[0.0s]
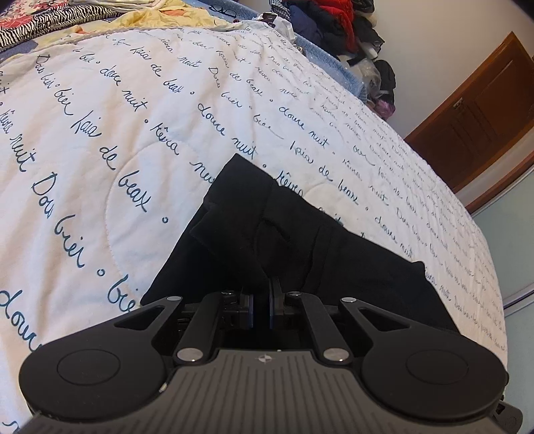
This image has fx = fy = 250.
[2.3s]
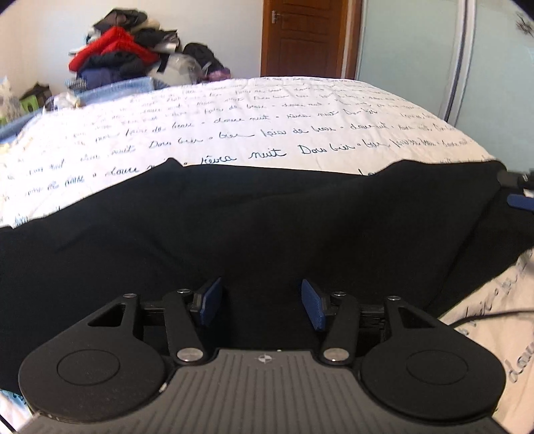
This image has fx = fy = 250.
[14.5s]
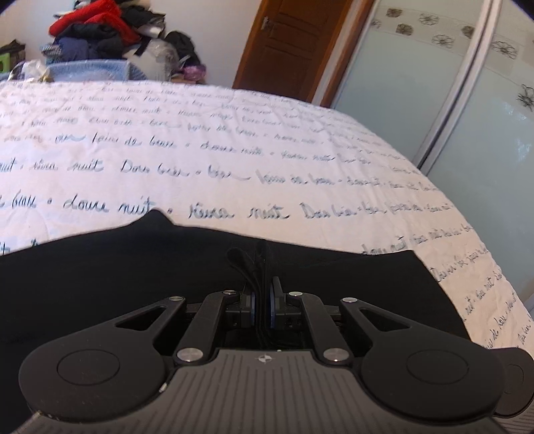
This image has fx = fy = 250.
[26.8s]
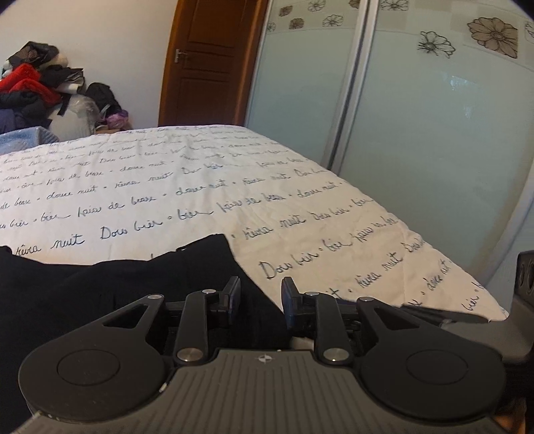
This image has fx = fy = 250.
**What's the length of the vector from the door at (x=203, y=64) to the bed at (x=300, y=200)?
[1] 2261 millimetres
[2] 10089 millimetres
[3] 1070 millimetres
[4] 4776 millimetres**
[1] 2261 millimetres

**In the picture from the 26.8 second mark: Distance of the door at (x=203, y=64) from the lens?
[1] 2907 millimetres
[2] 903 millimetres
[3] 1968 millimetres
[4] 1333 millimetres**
[3] 1968 millimetres

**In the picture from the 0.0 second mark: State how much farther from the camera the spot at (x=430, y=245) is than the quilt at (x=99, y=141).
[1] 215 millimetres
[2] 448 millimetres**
[1] 215 millimetres

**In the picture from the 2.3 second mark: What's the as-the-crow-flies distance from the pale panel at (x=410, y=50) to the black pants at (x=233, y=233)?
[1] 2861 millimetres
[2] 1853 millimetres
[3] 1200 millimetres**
[3] 1200 millimetres

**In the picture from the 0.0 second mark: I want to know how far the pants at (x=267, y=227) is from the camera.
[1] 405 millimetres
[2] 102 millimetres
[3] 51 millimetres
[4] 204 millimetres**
[4] 204 millimetres

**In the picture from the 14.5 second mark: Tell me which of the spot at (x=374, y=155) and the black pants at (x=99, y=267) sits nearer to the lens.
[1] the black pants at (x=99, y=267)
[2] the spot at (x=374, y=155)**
[1] the black pants at (x=99, y=267)

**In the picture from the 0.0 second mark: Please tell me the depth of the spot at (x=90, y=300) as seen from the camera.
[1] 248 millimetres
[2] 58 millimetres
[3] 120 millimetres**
[3] 120 millimetres

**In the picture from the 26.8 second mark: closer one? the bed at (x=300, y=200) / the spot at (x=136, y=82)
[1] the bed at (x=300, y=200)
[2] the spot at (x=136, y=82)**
[1] the bed at (x=300, y=200)

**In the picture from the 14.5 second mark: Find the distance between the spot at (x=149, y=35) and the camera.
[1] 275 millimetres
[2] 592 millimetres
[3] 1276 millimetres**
[3] 1276 millimetres

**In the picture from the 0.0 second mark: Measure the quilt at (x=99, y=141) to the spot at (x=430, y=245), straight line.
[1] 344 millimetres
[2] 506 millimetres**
[2] 506 millimetres

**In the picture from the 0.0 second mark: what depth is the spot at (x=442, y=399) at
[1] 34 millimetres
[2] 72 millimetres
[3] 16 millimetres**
[1] 34 millimetres

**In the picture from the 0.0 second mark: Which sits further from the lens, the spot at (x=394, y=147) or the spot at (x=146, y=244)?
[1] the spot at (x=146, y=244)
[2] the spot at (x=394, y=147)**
[2] the spot at (x=394, y=147)

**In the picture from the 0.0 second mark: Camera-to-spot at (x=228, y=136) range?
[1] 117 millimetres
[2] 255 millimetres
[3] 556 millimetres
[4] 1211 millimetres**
[2] 255 millimetres

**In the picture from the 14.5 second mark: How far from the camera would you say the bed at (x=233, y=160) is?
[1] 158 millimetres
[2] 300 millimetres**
[2] 300 millimetres

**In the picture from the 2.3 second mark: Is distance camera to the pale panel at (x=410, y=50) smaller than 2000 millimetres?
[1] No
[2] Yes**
[2] Yes

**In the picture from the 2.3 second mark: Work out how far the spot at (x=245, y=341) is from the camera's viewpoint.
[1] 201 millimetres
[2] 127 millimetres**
[2] 127 millimetres

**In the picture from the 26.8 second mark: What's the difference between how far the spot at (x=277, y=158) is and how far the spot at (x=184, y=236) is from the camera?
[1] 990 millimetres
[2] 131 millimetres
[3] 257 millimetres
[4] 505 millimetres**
[3] 257 millimetres

